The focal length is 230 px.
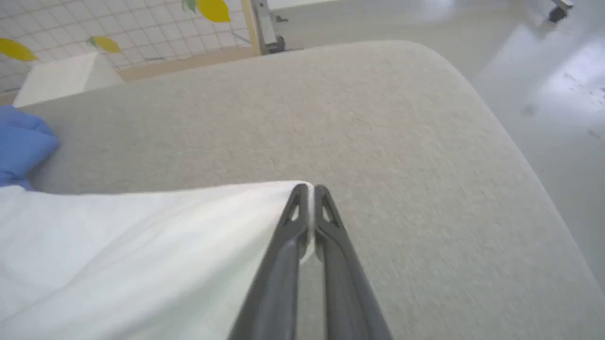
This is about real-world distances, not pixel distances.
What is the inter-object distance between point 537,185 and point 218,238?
0.299 m

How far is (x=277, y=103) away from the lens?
258 millimetres

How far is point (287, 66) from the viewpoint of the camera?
0.295 meters

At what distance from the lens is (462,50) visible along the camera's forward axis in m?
0.834

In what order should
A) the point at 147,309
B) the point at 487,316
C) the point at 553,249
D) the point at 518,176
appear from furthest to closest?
the point at 518,176 → the point at 553,249 → the point at 487,316 → the point at 147,309

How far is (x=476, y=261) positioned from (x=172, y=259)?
231 mm

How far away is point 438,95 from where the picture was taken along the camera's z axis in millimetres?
269

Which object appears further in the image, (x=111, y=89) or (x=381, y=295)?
(x=111, y=89)

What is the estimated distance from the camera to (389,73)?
28.4 cm

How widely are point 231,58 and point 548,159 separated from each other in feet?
3.271

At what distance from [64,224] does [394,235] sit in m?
0.263

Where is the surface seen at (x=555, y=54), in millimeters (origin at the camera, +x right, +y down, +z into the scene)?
(920, -415, 800)

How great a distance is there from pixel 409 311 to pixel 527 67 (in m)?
1.036

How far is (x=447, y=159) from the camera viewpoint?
0.748 feet

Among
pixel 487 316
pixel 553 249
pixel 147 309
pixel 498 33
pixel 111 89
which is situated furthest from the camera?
pixel 498 33

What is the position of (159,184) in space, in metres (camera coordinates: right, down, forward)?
(-0.130, 0.014, 0.209)

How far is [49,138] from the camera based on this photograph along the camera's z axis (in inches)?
9.06

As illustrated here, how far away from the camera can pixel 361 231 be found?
0.626 ft

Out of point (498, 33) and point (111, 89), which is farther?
point (498, 33)

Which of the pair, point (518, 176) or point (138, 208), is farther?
point (518, 176)

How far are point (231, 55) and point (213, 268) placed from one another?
0.784 meters

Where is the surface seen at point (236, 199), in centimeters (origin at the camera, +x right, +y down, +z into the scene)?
(-5.0, 2.3, 17.8)

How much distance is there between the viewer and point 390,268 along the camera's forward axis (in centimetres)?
17.9
